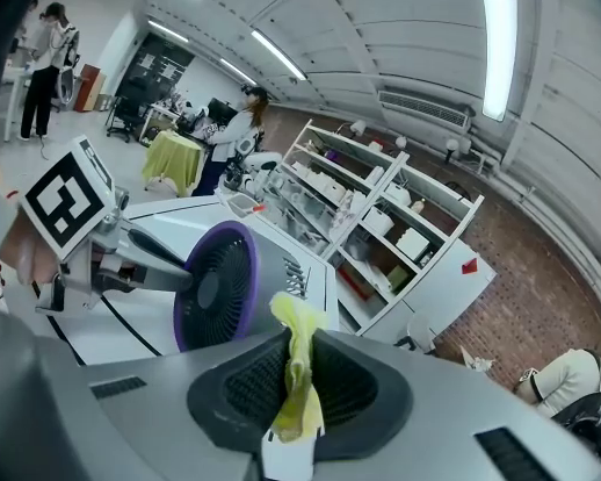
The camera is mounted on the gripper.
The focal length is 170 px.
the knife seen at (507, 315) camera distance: Knife not found.
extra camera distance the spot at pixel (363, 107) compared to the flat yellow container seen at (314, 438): Flat yellow container not found.
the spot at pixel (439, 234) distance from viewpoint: 4.8 feet.
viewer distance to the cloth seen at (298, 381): 0.3 feet.
